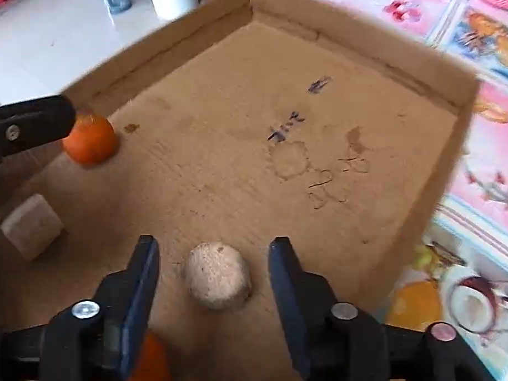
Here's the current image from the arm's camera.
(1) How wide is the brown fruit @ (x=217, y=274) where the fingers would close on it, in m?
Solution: 0.027 m
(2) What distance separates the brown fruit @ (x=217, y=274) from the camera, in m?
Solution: 0.130 m
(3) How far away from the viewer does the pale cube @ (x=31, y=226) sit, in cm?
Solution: 15.7 cm
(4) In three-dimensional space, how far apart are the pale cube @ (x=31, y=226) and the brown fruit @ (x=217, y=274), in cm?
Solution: 10.0 cm
